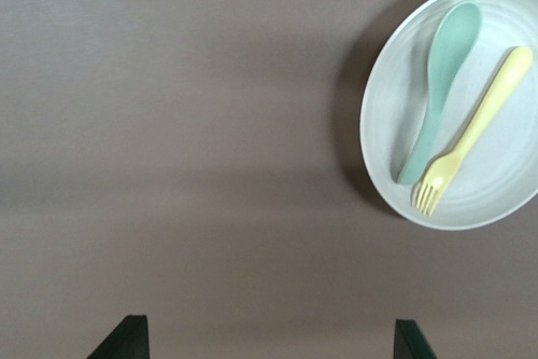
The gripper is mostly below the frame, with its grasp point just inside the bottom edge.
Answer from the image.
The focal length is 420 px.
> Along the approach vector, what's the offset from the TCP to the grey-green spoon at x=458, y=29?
roughly 17 cm
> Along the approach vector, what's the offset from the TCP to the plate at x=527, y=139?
roughly 22 cm
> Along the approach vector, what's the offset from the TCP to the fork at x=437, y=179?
roughly 21 cm
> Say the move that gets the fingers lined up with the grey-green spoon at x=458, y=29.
right by 13 cm; up by 17 cm
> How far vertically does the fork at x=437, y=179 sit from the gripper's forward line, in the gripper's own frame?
up by 5 cm
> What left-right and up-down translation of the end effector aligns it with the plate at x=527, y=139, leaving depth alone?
right by 22 cm; up by 8 cm
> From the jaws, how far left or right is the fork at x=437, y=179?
right by 13 cm
